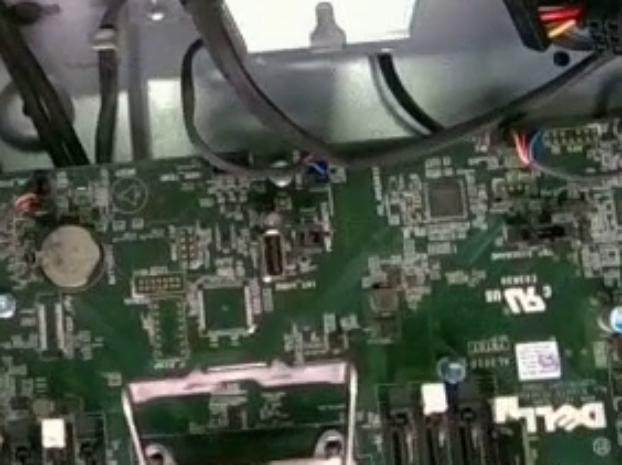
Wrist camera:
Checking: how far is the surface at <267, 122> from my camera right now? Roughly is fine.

Roughly 25 cm.

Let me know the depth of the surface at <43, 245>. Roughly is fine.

It's roughly 27 cm from the lens.

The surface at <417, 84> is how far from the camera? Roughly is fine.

About 30 cm.

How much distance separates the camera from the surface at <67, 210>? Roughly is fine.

28 cm or so.

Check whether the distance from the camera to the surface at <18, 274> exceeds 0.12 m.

yep

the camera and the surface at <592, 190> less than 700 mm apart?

yep

